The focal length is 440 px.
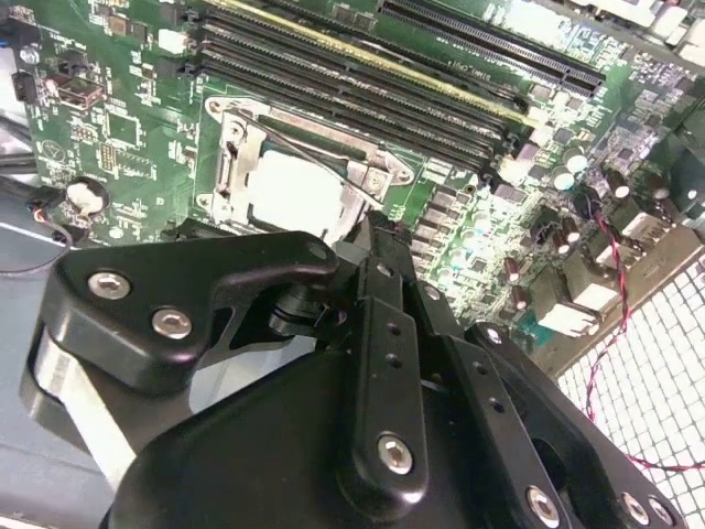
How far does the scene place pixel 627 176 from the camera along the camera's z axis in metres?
0.194

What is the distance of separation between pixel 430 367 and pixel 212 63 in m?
0.157

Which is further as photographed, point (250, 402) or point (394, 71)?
point (394, 71)

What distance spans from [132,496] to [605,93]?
0.201 meters

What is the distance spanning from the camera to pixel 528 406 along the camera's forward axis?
10.1 cm

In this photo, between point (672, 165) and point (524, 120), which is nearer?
point (524, 120)

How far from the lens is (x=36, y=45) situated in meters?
0.195

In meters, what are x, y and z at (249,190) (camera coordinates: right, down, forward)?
(-0.051, -0.037, 0.221)

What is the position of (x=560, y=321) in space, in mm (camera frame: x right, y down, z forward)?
(105, 29, 218)

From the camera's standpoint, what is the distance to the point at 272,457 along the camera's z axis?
0.061 meters

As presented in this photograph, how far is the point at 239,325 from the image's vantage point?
0.328 feet

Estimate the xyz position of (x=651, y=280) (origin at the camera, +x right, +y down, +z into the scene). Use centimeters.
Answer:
(13.3, 0.8, 19.1)

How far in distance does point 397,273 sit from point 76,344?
80 millimetres

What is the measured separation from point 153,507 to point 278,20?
143 millimetres

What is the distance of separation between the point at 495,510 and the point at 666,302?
163 mm

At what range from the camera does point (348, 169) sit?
8.06 inches

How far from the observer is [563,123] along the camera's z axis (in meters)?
0.183

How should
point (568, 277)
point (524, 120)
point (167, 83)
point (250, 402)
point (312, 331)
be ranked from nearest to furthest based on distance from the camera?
point (250, 402), point (312, 331), point (524, 120), point (167, 83), point (568, 277)

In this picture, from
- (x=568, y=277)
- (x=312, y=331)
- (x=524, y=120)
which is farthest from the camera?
(x=568, y=277)

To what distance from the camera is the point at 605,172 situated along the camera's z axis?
0.638 feet

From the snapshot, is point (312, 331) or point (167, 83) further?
point (167, 83)

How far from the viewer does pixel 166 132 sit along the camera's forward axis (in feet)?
0.704

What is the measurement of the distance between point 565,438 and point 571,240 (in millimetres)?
137
